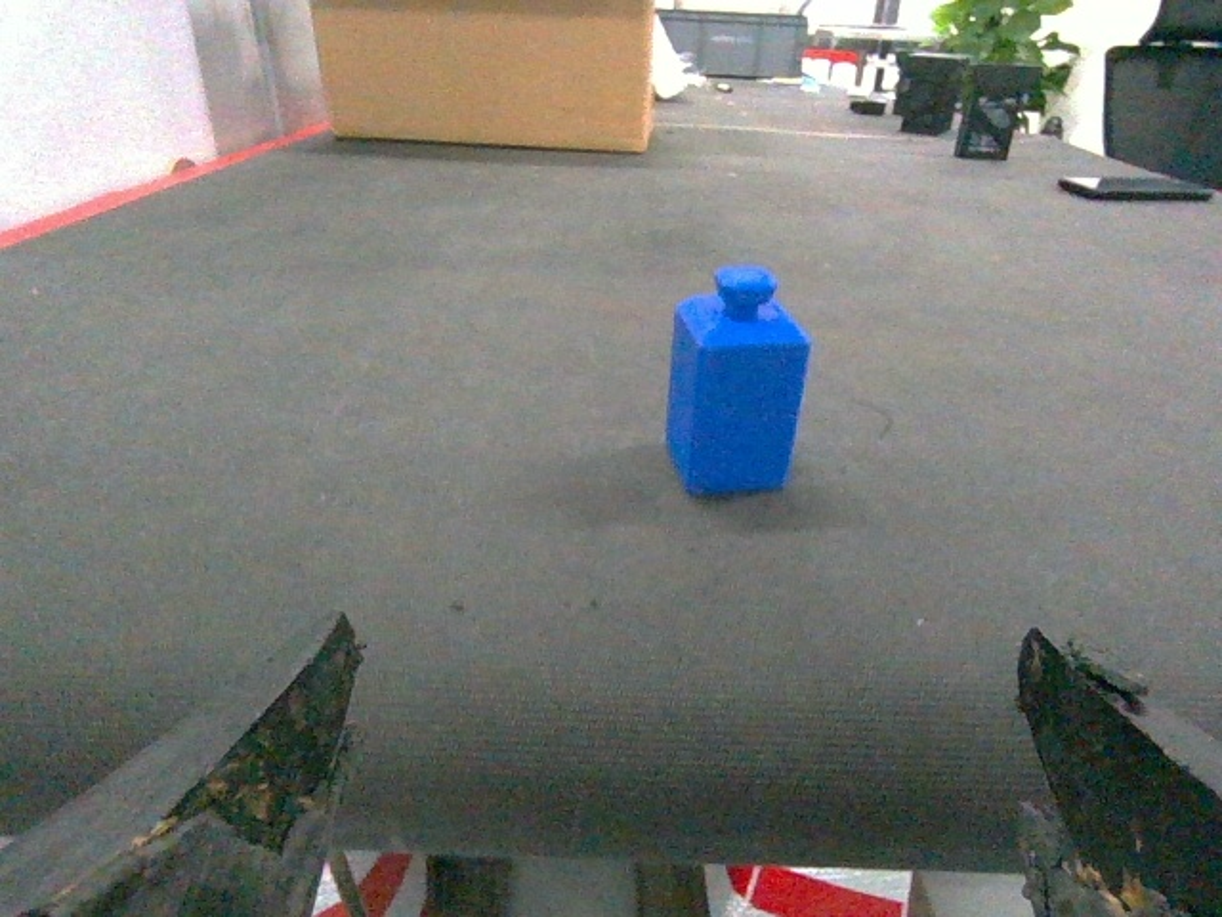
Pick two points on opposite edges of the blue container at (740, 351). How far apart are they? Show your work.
True size ≈ 9.5 cm
Edge pixels: (731, 492), (747, 265)
Size in pixels = √((747 - 731)² + (492 - 265)²) = 228 px
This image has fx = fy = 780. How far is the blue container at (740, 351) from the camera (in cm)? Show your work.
Depth = focal length × true size / size in pixels = 780 × 9.5 / 228 = 32.5 cm
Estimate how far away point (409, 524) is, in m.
0.310
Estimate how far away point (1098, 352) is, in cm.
50.1
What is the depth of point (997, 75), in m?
1.150
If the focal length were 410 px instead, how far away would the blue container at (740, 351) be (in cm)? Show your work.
Depth = focal length × true size / size in pixels = 410 × 9.5 / 228 = 17.1 cm
